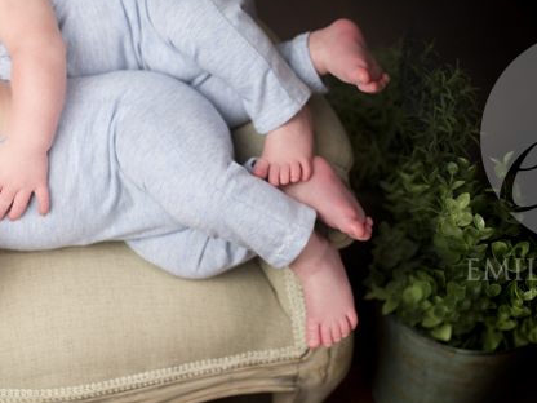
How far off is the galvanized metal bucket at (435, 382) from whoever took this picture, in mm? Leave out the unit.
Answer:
811
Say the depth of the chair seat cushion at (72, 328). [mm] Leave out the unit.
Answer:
715
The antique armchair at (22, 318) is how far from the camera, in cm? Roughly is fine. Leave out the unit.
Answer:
71
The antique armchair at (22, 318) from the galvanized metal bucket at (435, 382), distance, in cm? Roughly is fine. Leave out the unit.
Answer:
31
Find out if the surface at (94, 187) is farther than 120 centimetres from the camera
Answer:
no
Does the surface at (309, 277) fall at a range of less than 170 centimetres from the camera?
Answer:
yes
